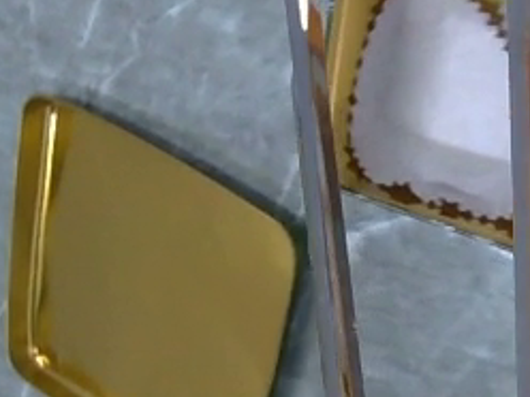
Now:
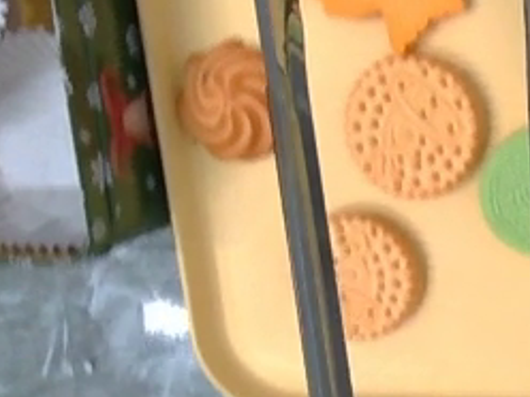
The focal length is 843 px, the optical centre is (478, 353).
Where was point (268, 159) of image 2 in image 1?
out of view
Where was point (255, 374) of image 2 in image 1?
out of view
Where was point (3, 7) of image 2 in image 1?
out of view
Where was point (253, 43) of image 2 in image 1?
out of view
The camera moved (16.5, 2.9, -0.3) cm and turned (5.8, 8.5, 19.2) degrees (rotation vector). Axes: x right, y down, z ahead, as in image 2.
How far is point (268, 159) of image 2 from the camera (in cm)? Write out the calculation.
Match in image 1: out of view, so can't triangulate
Depth ~ 30.8 cm
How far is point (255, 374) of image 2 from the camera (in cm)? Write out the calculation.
Match in image 1: out of view, so can't triangulate
Depth ~ 33.9 cm
